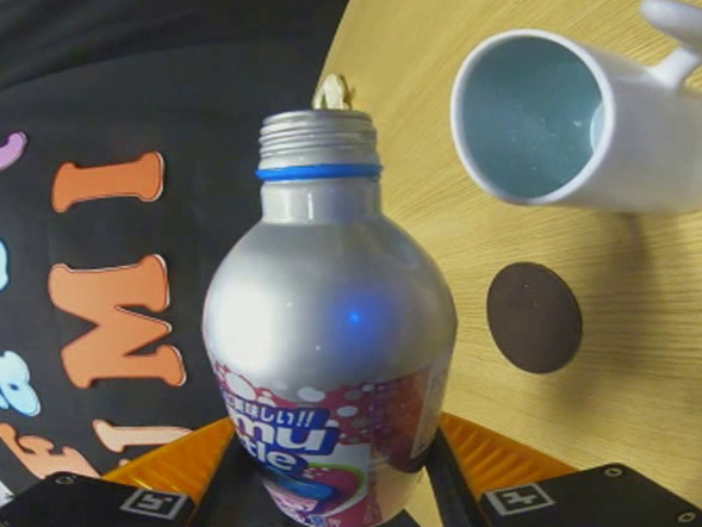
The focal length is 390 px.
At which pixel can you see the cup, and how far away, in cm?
(590,122), 14.0 cm

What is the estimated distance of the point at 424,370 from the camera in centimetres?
8.7

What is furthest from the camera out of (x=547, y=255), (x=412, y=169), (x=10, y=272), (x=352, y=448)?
(x=10, y=272)

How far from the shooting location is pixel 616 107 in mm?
74

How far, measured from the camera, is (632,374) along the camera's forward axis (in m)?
0.143

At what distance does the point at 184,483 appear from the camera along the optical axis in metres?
0.078

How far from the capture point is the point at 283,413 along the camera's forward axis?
81mm

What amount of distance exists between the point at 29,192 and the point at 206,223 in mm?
417

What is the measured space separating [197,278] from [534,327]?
24.80 inches

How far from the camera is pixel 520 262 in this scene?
22.9cm

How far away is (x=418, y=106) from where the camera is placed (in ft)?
1.088

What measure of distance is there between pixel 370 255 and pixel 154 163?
0.750 metres

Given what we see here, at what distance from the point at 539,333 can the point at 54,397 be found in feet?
2.798

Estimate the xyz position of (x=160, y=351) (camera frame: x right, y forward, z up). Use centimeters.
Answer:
(-36.4, 66.8, -19.1)

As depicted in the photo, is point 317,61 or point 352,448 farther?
point 317,61

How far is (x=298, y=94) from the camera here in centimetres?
75.9

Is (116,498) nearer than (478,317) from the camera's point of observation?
Yes

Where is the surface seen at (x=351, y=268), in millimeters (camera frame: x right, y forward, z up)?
(0, 81, -1)
